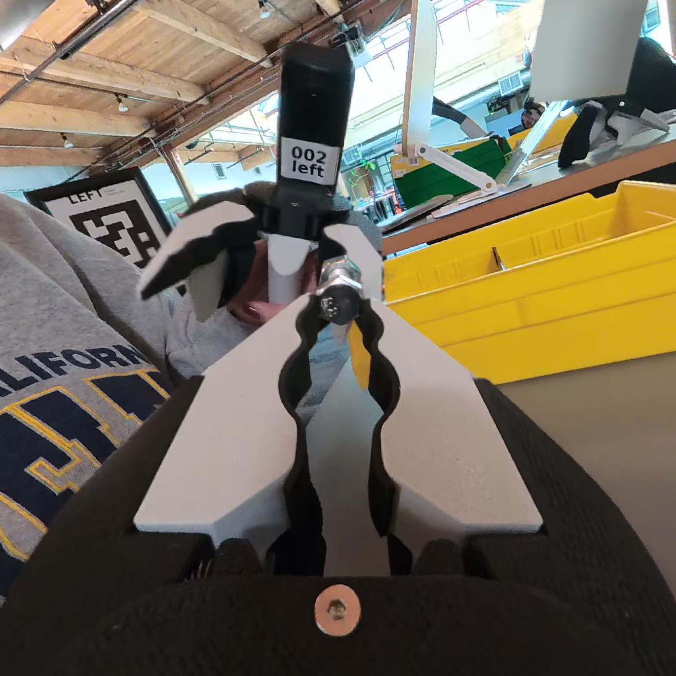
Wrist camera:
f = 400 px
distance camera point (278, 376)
roughly 96 millimeters
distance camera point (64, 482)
roughly 222 millimeters
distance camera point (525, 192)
roughly 631 millimeters
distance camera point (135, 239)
roughly 942 millimeters
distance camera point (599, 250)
roughly 274 millimeters
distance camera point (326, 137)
roughly 259 millimeters
